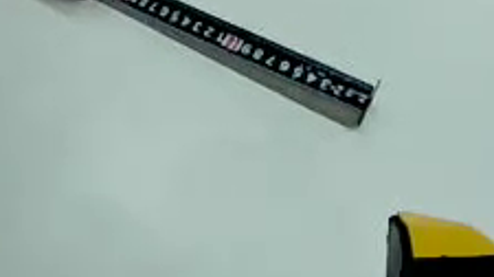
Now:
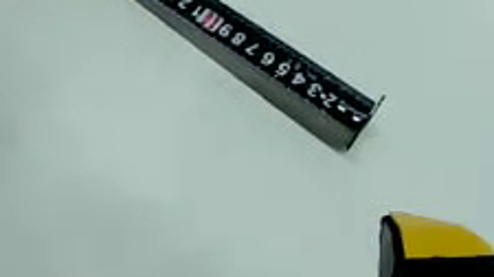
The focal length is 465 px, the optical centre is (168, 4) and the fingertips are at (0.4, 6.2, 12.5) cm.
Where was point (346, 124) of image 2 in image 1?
[355, 106]
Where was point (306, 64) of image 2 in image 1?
[315, 65]
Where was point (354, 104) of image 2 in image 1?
[359, 89]
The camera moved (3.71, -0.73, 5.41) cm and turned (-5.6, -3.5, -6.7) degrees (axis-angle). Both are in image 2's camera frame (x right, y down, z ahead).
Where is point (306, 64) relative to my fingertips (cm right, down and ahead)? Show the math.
In image 1: (315, 65)
Lens distortion: too large to triangulate
Depth by eye ~ 23.1 cm
Right of the camera ~ 7.1 cm
Down from the camera ~ 3.1 cm
Offset = (right, down, depth) - fingertips = (7.1, 3.1, 23.1) - (0.4, 6.2, 12.5) = (6.7, -3.1, 10.6) cm
Between the fingers? no
